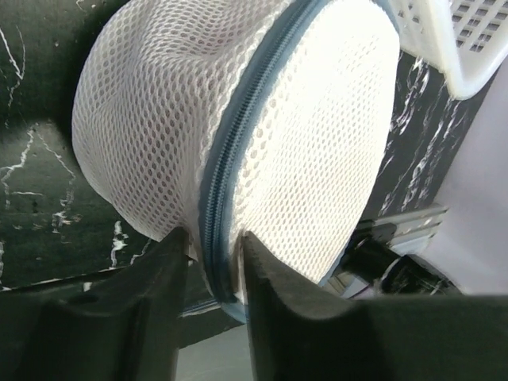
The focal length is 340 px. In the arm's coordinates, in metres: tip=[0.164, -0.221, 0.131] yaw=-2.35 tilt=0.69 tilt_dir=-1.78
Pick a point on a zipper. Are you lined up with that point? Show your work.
Zipper: at (283, 36)
Where the gripper would land if lowered vertically: (115, 148)
Offset right in the image ≈ 0.019 m
Offset up in the image ≈ 0.079 m
Image right, in the arm's axes = (cos(yaw), sin(yaw)) = (cos(-2.35), sin(-2.35)) = (-0.703, -0.711)
Image up, in the arm's axes = (-sin(yaw), cos(yaw)) = (0.711, -0.703)
Move = offset right × image right + offset up × image up = 0.019 × (-0.703, -0.711) + 0.079 × (0.711, -0.703) = (0.043, -0.069) m
New position = tip + move = (0.164, -0.221) + (0.043, -0.069) = (0.207, -0.290) m
Distance to move = √(0.043² + (-0.069)²) = 0.081 m
Lined up (within 0.02 m)? 0.081 ≥ 0.02, so no
